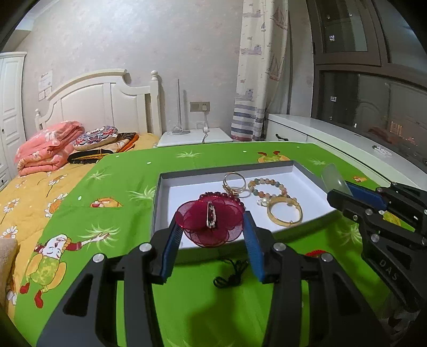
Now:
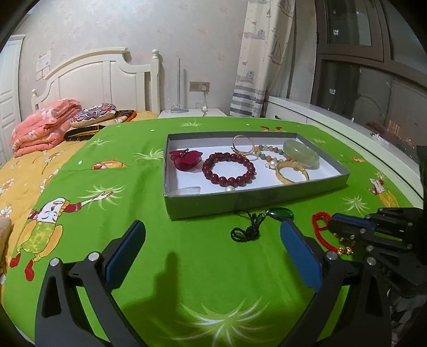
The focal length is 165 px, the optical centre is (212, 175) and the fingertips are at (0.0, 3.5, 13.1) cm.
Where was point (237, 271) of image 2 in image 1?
[216, 315]
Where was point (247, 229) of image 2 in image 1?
[229, 277]
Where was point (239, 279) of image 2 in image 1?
[217, 322]
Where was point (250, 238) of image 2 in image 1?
[232, 285]
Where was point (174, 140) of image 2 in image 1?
[166, 179]
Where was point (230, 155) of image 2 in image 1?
[221, 195]
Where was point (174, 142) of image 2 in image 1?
[166, 181]
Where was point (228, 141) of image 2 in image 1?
[220, 176]
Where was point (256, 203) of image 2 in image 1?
[241, 248]
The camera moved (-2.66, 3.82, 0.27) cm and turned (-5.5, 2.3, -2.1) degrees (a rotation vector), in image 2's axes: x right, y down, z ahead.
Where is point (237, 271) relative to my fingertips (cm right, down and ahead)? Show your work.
In image 1: (216, 315)
Lens distortion: too large to triangulate
Estimated depth ≈ 12.2 cm
Right of the camera ≈ 2.1 cm
Down from the camera ≈ 8.1 cm
From the fingertips = (right, down, depth) - fingertips = (2.1, 8.1, 12.2) - (0.0, 3.5, 13.1) = (2.1, 4.6, -0.9) cm
Is that point where the fingertips would close? no
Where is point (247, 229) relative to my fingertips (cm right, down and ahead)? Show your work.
In image 1: (229, 277)
Lens distortion: large, but it has little effect on this depth
Without the rotation = (229, 277) rotated by (5.5, -2.3, 2.1) degrees = (218, 256)
Disparity in x = 218 - 247 = -29 px
Pixels from centre = 218 - 212 = 6 px
Depth = (focal length × move right - pixels from centre × move ahead) / disparity = (165 × (-2.66) - 6 × 0.27) / (-29) = (-438.9 - 1.62) / (-29) = -440.52 / (-29) = 15.2 cm
Right of the camera ≈ 3.3 cm
Down from the camera ≈ 5.2 cm
From the fingertips = (right, down, depth) - fingertips = (3.3, 5.2, 15.2) - (0.0, 3.5, 13.1) = (3.3, 1.7, 2.1) cm
Is that point where the fingertips would close? no
